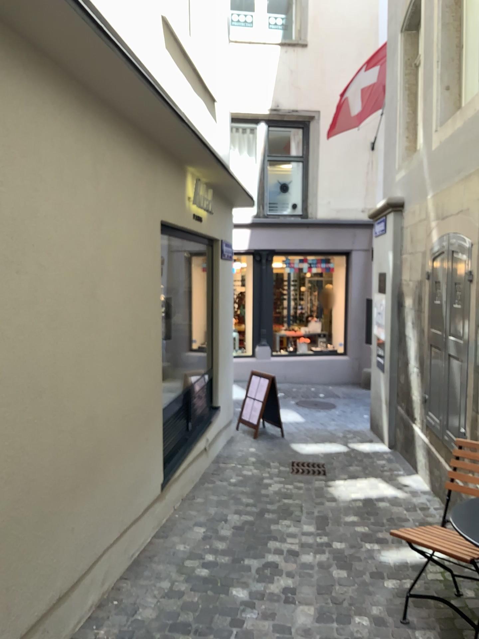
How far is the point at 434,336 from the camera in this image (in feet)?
15.5

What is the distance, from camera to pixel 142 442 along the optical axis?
3.50 metres

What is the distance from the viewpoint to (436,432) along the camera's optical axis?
462 centimetres

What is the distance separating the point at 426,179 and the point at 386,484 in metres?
2.79

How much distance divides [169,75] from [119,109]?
141 cm

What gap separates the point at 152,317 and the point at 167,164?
3.93 feet

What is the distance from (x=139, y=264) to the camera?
3314 mm

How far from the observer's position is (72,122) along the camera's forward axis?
2.41 metres

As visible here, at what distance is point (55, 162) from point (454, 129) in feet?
10.7

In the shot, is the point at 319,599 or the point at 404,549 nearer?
the point at 319,599

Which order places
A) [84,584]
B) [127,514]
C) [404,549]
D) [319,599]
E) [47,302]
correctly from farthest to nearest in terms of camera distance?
1. [404,549]
2. [127,514]
3. [319,599]
4. [84,584]
5. [47,302]

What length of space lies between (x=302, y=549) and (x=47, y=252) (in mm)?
2583

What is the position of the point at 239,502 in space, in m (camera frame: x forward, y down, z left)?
(4.45, 1.52, 0.01)

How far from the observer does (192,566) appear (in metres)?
3.27

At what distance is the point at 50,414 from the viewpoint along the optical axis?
2.25m

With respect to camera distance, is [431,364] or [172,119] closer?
[172,119]

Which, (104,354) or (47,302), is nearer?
(47,302)

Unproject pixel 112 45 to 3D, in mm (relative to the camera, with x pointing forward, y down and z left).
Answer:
(2035, -1032, 485)

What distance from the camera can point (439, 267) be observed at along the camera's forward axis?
4.61m

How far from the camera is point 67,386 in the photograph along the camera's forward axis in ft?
7.89

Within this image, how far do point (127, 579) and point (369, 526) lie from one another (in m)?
1.83

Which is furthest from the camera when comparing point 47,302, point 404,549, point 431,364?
point 431,364

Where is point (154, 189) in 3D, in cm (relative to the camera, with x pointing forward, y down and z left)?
(362, -86, 58)
